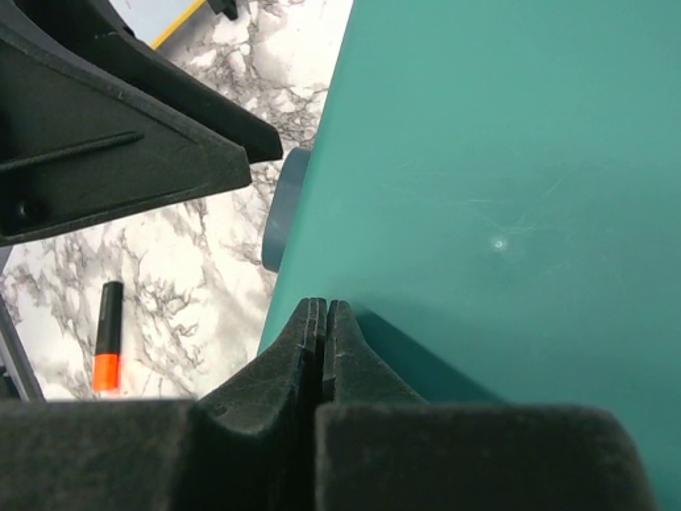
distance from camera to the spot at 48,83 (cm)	15.7
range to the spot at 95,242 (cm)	57.7
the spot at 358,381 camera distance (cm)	8.6
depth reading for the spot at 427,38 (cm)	15.7
